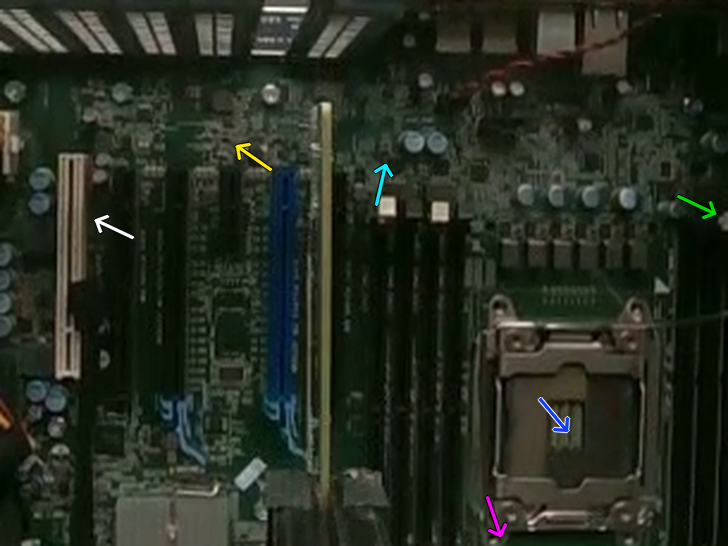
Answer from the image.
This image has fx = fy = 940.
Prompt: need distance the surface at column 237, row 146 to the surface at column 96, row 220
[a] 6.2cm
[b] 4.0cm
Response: [a]

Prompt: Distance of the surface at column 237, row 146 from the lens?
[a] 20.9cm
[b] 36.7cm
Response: [b]

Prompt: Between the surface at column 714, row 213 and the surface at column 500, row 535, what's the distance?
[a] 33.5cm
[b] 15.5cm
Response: [b]

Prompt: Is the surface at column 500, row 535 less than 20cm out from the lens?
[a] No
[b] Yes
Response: [a]

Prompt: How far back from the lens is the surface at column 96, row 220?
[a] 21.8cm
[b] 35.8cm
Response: [b]

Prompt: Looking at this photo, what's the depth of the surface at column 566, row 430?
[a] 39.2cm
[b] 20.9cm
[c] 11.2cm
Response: [a]

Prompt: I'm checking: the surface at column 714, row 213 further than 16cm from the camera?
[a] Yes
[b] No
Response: [a]

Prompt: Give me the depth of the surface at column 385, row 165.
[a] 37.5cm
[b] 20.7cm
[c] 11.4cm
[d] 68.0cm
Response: [a]

